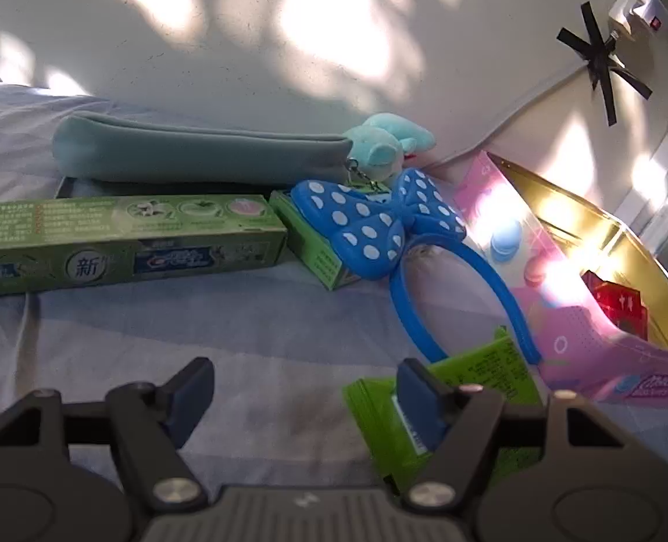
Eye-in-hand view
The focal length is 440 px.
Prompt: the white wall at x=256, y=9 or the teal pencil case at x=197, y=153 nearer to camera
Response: the teal pencil case

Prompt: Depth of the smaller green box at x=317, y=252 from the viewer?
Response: 282 millimetres

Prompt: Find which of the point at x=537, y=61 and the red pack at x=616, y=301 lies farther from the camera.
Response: the point at x=537, y=61

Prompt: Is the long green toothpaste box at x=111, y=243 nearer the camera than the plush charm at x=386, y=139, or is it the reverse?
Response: the long green toothpaste box

